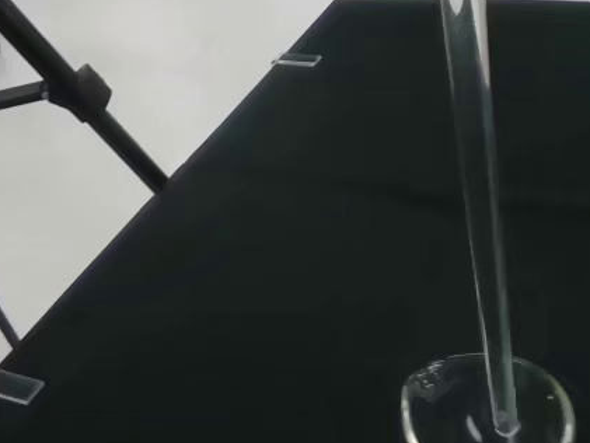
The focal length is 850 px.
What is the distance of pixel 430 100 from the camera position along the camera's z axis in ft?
2.427

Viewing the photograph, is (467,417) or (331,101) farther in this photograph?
(331,101)

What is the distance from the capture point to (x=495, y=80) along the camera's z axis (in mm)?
748

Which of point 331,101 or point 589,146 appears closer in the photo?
point 589,146

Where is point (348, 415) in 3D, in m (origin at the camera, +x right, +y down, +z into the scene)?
(0.030, 0.109, 0.485)

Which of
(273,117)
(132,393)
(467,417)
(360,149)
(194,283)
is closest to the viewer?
(467,417)

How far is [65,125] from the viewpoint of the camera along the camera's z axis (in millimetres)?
2420

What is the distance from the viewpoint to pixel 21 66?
2.807m

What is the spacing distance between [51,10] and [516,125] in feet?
8.857

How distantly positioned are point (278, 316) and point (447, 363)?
0.197m

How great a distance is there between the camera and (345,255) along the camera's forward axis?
59.5cm

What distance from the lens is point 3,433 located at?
20.48 inches

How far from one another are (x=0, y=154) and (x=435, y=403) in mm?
2160

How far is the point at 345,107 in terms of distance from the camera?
75.4 cm

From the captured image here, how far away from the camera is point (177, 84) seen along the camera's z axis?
246.9 cm

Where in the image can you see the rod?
(478,196)

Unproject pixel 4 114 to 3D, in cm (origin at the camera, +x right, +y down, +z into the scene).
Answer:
(-84.4, -31.4, 253.1)

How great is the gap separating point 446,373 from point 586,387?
0.134 m
